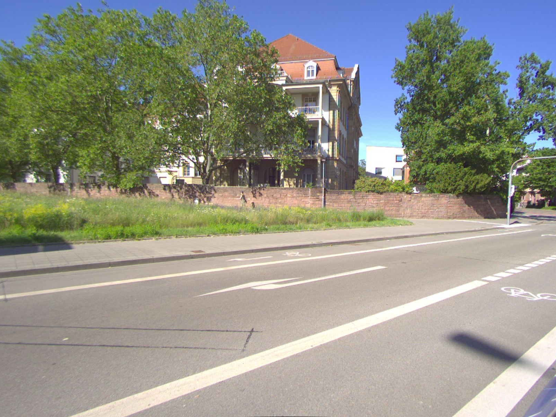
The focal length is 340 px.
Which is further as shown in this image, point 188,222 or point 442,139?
point 442,139

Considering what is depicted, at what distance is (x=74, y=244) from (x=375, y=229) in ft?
42.7

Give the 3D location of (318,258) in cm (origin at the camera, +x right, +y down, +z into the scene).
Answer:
(114, 132, 949)

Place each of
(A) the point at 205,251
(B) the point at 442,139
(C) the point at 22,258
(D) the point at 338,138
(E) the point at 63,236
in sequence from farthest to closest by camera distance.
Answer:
1. (D) the point at 338,138
2. (B) the point at 442,139
3. (E) the point at 63,236
4. (A) the point at 205,251
5. (C) the point at 22,258

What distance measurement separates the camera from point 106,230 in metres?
11.1

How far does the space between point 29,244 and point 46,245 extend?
0.37 m

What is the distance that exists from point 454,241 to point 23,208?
16.5 metres

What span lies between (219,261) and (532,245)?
39.8 feet

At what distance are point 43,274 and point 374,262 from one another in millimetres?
7377

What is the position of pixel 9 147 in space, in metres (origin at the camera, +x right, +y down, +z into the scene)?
(-32.49, -7.13, 42.87)

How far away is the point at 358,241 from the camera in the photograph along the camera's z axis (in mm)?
13752

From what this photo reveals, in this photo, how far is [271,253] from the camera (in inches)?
405

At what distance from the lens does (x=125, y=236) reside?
1121 centimetres

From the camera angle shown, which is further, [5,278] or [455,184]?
[455,184]

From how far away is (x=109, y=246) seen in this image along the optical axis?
390 inches

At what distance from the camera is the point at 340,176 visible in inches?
1801

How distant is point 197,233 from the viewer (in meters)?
12.8

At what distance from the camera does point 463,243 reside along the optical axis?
13.3m

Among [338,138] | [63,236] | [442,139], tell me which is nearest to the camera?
[63,236]

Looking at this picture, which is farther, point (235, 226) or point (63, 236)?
point (235, 226)

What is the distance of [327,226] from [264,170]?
2839cm

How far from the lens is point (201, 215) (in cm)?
1500

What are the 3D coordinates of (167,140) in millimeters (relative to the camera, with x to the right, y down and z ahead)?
(-10035, -5948, 31786)
